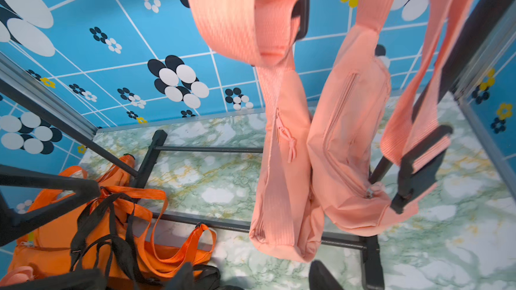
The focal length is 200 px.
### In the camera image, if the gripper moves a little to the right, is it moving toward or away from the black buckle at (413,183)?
toward

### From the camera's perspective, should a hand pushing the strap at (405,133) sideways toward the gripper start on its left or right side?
right

